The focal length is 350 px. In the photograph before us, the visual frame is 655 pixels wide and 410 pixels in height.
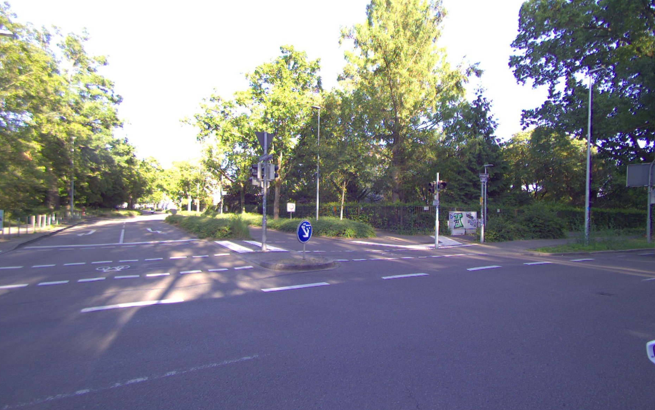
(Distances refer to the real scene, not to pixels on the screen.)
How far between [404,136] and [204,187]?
50643 millimetres

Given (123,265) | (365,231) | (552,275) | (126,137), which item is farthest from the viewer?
(126,137)

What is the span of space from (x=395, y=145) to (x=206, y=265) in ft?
65.2

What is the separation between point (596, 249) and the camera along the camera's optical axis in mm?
16165

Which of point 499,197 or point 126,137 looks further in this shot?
point 126,137

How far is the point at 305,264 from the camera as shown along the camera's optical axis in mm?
9260

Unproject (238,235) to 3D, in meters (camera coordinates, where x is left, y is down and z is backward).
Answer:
(4.28, 1.40, -16.71)

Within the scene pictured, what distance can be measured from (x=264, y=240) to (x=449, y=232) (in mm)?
12345

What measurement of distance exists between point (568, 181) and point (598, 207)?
28.2 feet

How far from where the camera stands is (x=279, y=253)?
11.2 metres

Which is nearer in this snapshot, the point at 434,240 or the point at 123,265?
the point at 123,265

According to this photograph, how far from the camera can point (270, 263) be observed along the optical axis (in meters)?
9.46

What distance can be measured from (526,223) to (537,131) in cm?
591

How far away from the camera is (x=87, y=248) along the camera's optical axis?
1242 cm

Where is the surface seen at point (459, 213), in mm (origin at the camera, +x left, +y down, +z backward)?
(-8588, 568, -22372)

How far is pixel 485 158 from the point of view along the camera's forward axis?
28.1 m

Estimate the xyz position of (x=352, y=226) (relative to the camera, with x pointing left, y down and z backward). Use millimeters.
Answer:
(-1510, 1251, -20526)

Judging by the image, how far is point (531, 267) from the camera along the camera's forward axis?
32.3 ft

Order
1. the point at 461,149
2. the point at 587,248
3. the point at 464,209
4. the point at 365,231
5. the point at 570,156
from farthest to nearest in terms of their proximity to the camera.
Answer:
the point at 570,156
the point at 461,149
the point at 464,209
the point at 365,231
the point at 587,248

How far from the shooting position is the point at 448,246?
52.5 feet

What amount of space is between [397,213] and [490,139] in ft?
38.5

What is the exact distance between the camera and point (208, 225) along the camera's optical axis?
16591mm

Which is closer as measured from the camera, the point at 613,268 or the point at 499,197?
the point at 613,268
